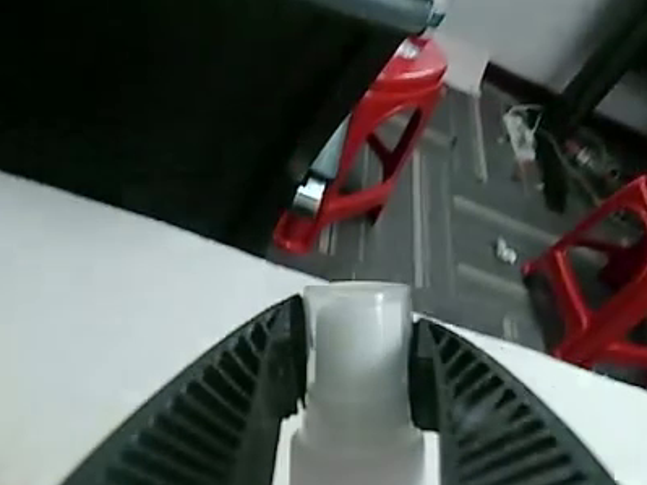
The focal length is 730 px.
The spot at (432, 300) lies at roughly 1.49 metres from the camera.
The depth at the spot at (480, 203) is 1.76 metres.
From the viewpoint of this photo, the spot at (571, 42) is 2.11 metres away.
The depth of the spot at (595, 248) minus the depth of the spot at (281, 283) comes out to 1.13 metres.
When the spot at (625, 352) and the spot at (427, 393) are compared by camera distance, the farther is the spot at (625, 352).
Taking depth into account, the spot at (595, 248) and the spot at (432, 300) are 0.46 metres apart.
